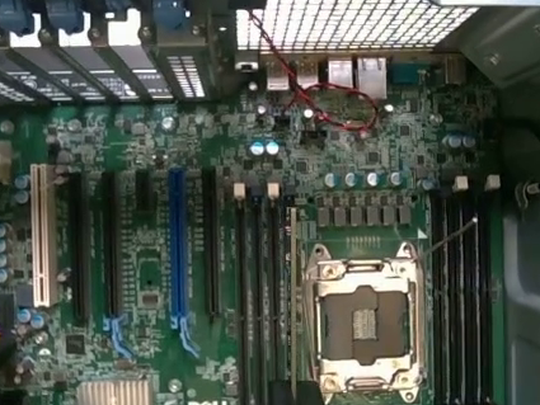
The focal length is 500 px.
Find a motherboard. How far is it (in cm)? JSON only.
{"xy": [195, 253], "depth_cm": 31.5}
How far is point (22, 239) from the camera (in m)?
0.309
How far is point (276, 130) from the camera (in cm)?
31.8
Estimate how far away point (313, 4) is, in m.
0.186
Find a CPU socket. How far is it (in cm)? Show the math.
Position in the image: (366, 304)
Opposite edges: (364, 260), (364, 390)
Span in pixels = 390 − 260 = 130 px
Physical span ≈ 8.2 cm
Distance from the camera = focal length × physical span / span in pixels = 500 × 8.2 / 130 = 31.5 cm
